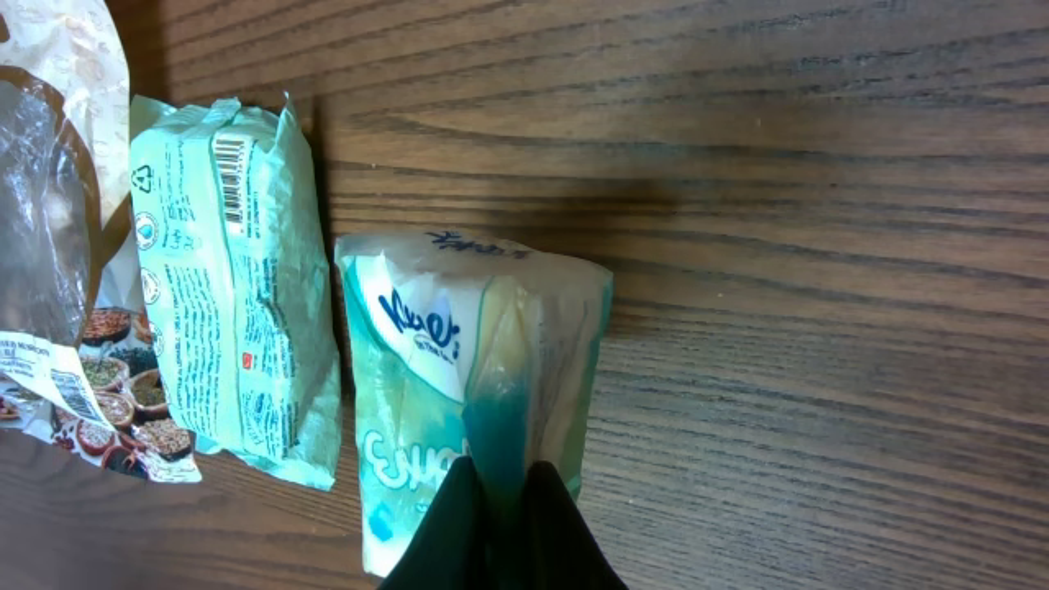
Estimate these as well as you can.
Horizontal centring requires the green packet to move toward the right.
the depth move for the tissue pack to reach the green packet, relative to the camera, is farther
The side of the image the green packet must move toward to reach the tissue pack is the right.
